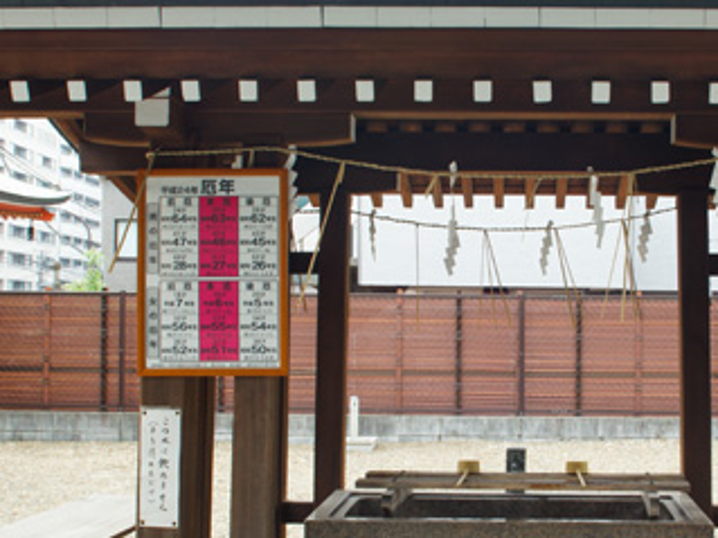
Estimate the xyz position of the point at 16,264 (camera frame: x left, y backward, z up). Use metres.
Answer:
(24.92, -75.48, 0.33)

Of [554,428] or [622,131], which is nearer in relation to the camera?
[622,131]

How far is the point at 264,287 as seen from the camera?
394cm

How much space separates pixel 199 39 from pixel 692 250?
296 cm

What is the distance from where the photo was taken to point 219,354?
3.97 metres

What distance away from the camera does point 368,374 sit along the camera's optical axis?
1495cm

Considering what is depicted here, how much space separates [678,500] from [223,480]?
784cm

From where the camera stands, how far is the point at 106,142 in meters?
4.17

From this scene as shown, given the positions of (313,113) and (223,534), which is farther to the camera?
(223,534)

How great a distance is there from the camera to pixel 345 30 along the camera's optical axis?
3.19 metres

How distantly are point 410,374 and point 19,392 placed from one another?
6.01 metres

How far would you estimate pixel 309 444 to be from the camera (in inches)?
561

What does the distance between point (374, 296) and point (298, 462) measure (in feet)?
11.0

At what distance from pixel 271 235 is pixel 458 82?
1.00 m

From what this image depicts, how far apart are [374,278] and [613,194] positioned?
11.2 m

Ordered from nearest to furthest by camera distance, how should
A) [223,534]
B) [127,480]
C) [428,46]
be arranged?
[428,46]
[223,534]
[127,480]

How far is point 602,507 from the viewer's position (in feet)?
15.2

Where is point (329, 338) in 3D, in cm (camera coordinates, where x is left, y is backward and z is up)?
(15, -537, -39)

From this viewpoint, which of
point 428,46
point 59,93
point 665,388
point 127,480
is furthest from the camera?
point 665,388

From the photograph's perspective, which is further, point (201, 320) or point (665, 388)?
point (665, 388)

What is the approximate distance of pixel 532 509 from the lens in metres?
4.69

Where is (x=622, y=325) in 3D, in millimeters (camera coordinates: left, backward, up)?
(-4029, -14144, -868)

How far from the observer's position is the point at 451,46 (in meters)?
3.24
